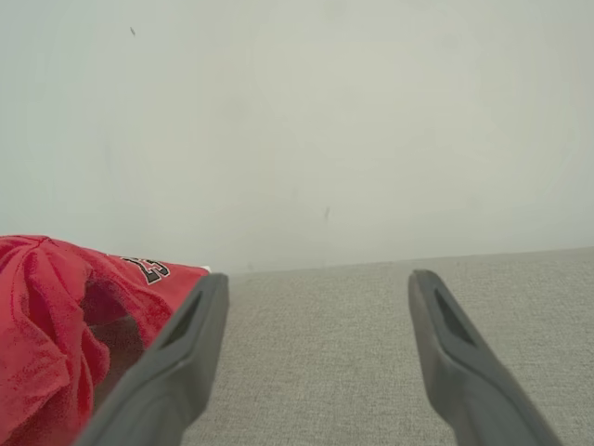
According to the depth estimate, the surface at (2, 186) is 68.4 cm from the camera.
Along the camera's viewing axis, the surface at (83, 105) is 61.3 cm out.
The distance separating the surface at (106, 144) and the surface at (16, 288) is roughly 43.4 cm.
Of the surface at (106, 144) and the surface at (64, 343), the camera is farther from the surface at (106, 144).
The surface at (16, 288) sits 22.4 cm from the camera.
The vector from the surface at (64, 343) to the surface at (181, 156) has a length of 39.6 cm.
